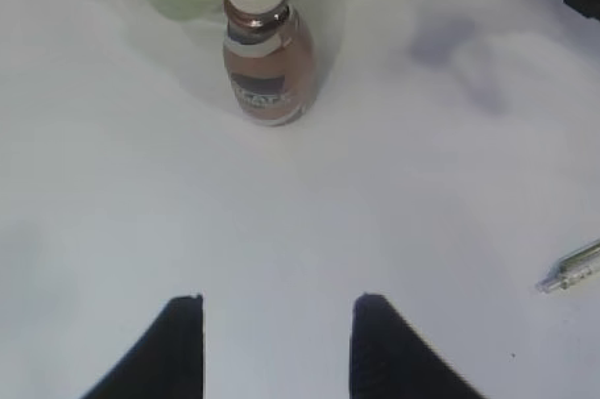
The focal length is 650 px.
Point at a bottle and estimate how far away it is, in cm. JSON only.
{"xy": [268, 48], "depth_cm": 36.0}
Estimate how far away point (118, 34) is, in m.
0.497
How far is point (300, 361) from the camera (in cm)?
42.4
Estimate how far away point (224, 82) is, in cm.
47.8
